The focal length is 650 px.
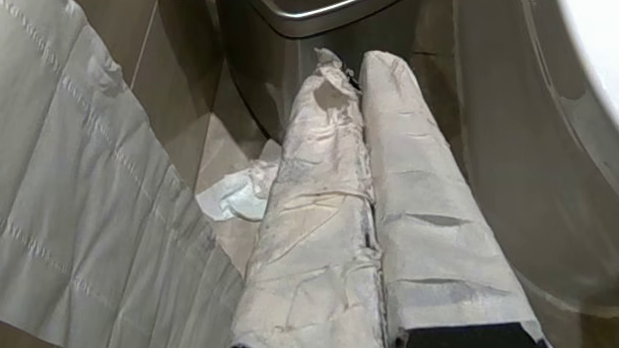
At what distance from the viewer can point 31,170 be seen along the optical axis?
0.705ft

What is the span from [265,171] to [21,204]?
611mm

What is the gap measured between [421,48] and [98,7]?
0.552 m

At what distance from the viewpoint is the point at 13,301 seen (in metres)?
0.212

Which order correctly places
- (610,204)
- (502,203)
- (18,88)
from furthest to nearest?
(502,203), (610,204), (18,88)

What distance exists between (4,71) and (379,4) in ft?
1.459

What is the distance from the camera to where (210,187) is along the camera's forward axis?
0.821 meters

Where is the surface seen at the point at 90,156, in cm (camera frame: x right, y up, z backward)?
(-8.5, 0.7, -25.0)

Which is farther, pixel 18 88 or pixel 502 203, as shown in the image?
pixel 502 203

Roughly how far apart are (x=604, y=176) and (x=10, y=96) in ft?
1.177

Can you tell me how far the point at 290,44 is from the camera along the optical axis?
60.3cm

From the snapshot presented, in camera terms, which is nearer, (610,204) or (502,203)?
(610,204)

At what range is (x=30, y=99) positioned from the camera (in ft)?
0.678

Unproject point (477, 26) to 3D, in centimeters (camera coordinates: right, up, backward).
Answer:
(21.2, 18.6, -81.1)

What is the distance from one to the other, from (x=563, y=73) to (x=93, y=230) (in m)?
0.313

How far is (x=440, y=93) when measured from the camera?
0.893 meters

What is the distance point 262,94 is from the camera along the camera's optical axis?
0.734 meters

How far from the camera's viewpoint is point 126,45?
531mm

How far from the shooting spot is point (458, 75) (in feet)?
2.930

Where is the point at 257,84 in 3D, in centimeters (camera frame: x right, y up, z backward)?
(-5.8, 10.1, -72.3)

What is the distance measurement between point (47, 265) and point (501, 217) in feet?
1.924

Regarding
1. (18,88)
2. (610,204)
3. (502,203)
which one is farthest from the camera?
(502,203)
